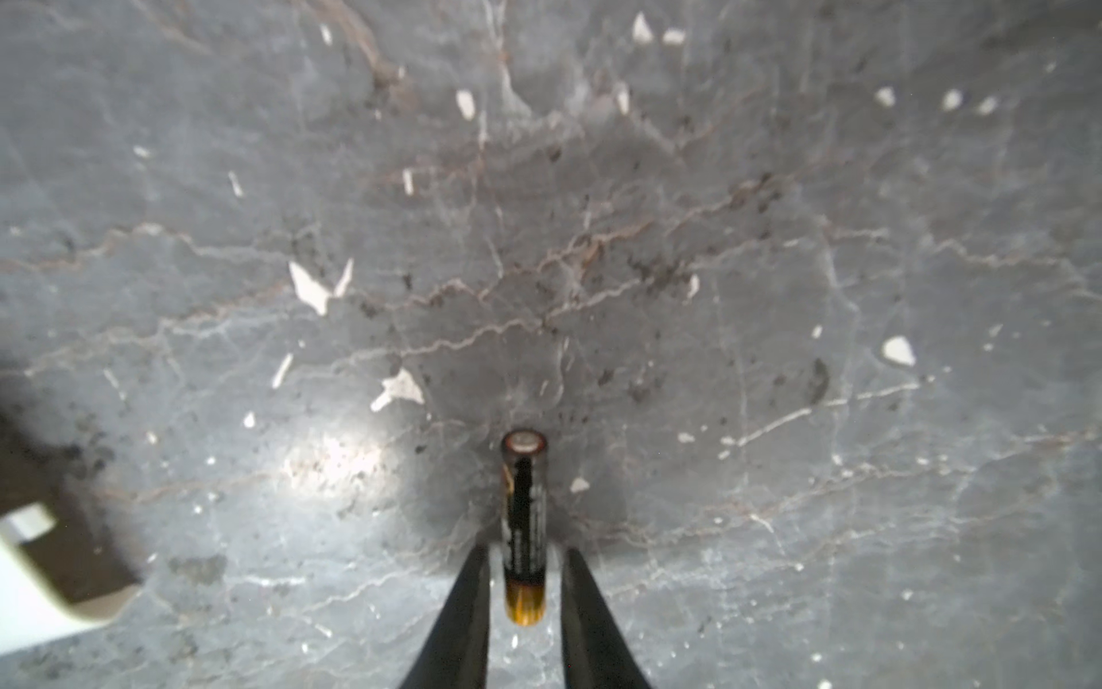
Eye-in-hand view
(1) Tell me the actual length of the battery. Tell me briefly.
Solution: Roughly 4.7 centimetres.
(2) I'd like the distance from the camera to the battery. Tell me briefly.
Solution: I'd estimate 8.4 centimetres.
